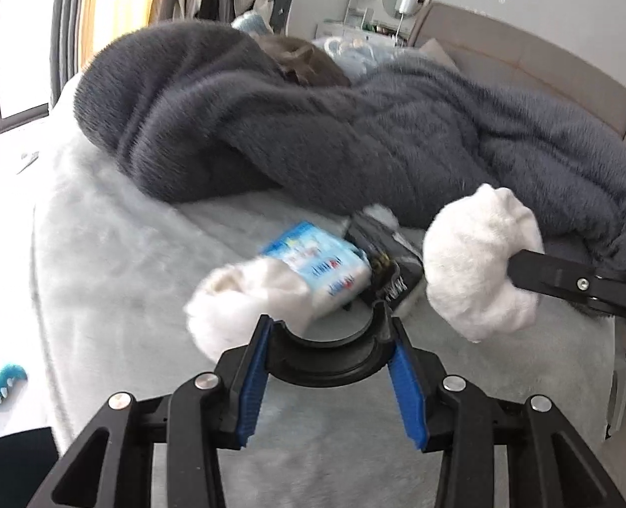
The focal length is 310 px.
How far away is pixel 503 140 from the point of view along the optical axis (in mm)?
357

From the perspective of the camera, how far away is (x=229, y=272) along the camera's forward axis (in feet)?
0.55

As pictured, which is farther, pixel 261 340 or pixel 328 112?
pixel 328 112

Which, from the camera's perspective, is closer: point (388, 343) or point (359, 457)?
point (388, 343)

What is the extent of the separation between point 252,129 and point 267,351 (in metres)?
0.19

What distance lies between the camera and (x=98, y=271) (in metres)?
0.19

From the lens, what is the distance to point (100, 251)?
7.98 inches

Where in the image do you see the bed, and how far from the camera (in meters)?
(107, 275), 0.187 meters

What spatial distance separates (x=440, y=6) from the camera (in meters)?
1.45

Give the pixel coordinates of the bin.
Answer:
[15,474]

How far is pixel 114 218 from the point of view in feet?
0.76

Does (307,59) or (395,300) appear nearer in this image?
(395,300)

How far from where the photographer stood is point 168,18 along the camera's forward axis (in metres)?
1.09

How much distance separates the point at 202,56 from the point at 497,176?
40.0 centimetres

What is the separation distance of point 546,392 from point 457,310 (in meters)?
0.15

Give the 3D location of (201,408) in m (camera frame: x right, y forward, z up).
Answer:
(-0.029, 0.068, -0.040)

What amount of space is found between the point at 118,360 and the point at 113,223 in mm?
135

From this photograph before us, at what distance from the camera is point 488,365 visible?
190mm

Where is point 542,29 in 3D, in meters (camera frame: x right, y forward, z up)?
(1.386, 1.083, 1.384)
